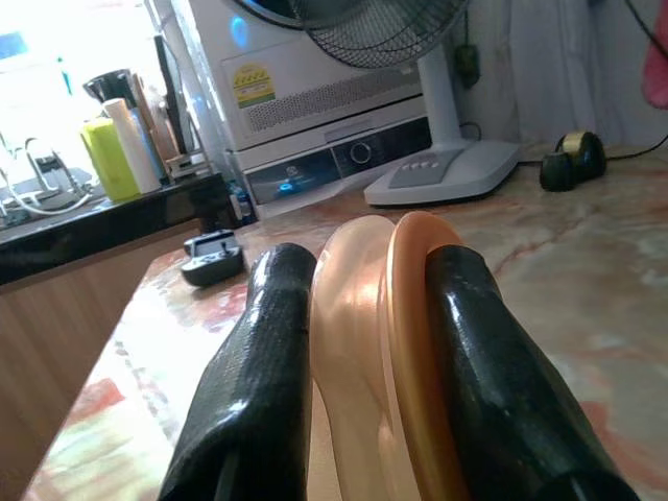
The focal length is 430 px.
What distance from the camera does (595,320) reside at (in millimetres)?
310

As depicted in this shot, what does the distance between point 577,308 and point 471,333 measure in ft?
1.03

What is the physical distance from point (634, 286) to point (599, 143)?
342mm

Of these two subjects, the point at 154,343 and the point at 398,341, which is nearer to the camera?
the point at 398,341

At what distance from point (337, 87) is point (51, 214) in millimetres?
939

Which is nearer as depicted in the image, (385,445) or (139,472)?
(385,445)

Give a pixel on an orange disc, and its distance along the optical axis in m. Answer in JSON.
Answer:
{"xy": [391, 346], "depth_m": 0.072}

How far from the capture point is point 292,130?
1009 mm

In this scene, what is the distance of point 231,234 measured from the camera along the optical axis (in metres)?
0.77

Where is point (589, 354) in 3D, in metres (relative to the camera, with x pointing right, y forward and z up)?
(0.167, 0.279, -0.071)

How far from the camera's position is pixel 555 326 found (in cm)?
31.7

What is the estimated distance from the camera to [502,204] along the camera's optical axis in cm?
60.3

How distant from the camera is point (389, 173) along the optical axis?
787 millimetres

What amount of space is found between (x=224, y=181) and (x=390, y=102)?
1.561 feet

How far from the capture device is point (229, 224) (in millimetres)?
1151

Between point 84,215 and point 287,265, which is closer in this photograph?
point 287,265

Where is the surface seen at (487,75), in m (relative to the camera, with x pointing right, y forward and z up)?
(0.357, 1.000, 0.409)

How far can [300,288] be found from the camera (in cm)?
8.3
